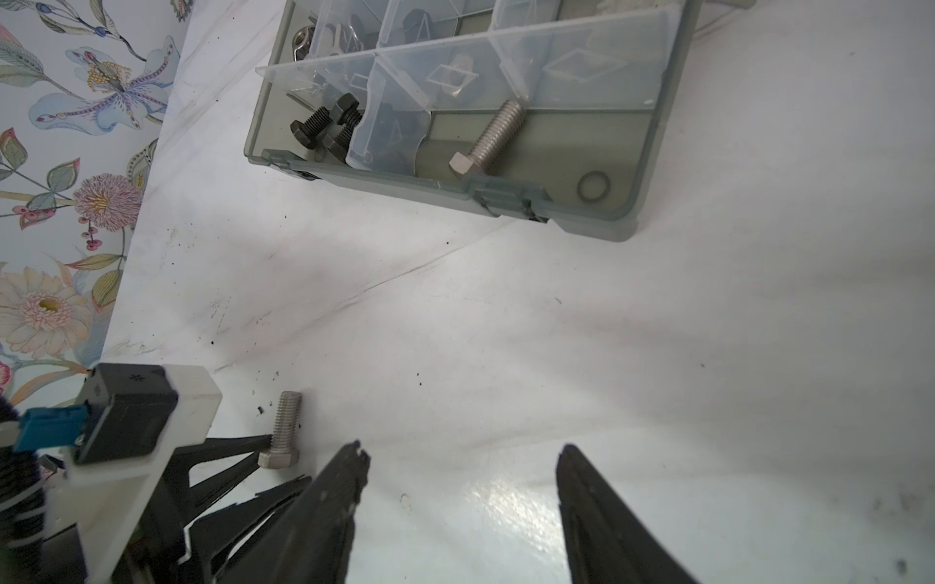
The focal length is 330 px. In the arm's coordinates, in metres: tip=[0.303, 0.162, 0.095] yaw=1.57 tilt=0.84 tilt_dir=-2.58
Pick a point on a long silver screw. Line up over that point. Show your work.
Long silver screw: pixel (280, 457)
Spot straight below the gripper: (538, 414)
Gap right in the picture ≈ -0.190 m
Gap up in the picture ≈ -0.040 m
Picture right, in the arm's axes = (cos(yaw), sin(yaw)) = (cos(1.57), sin(1.57)) = (0.001, 1.000)
Picture up, in the arm's axes = (-sin(yaw), cos(yaw)) = (-1.000, 0.001)
Move = gap right × picture right + gap up × picture up = -0.190 × (0.001, 1.000) + (-0.040) × (-1.000, 0.001) = (0.040, -0.190) m
Goal = tip + move = (0.303, 0.162) + (0.040, -0.190) = (0.343, -0.028) m
Length of the move = √(0.040² + (-0.190)²) = 0.194 m
Lined up before moving (within 0.02 m)? 0.194 ≥ 0.02, so no
